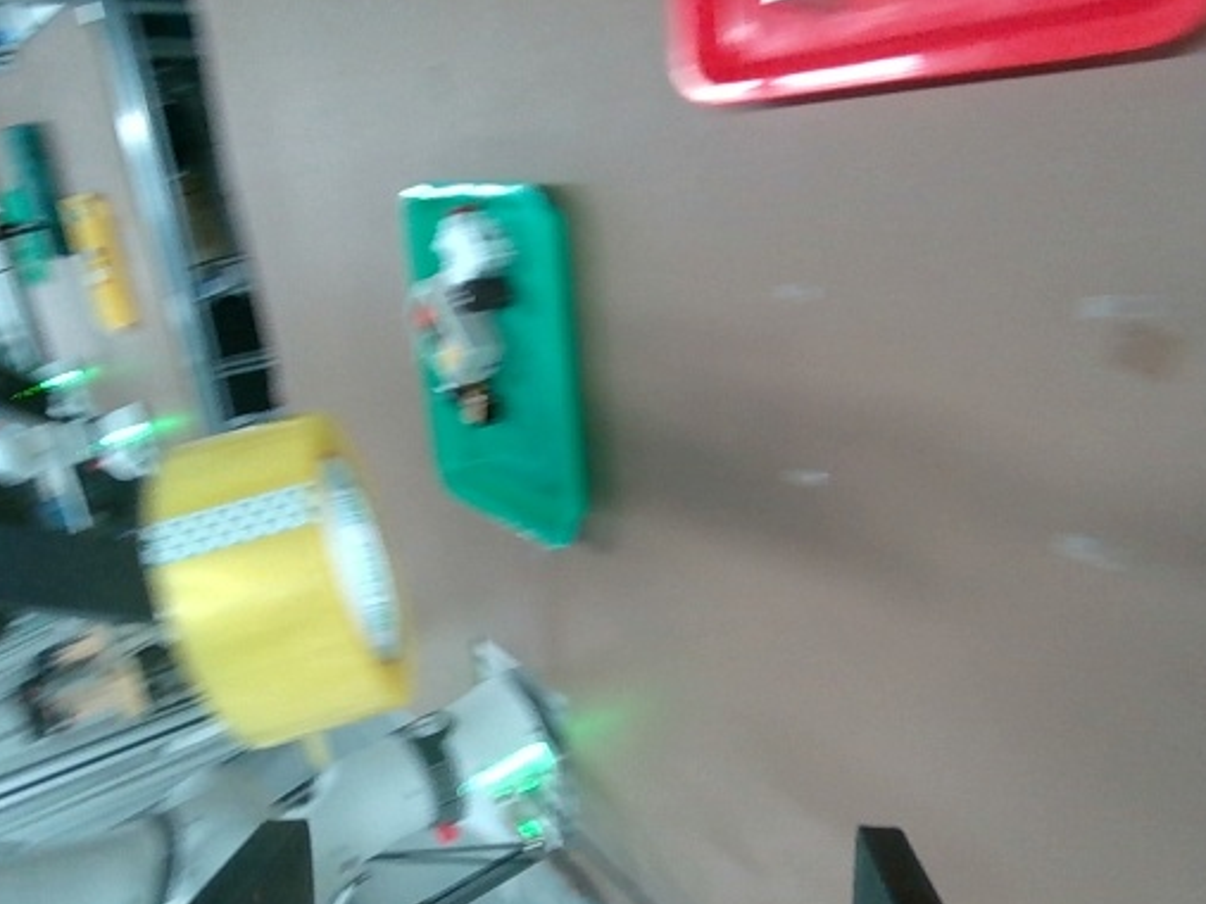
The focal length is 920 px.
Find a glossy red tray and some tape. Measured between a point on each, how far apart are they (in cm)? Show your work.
Glossy red tray: pixel (924, 8), depth ≈ 47.8 cm
Tape: pixel (274, 591), depth ≈ 28.1 cm
Difference across the image ≈ 38.6 cm
Depth difference = 47.8 - 28.1 = 19.7 cm
Total distance = √(difference across the image² + depth difference²) = √(38.6² + 19.7²) = 43.3 cm
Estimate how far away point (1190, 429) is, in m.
0.441
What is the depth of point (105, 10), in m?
1.808
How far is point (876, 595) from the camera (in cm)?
63.0
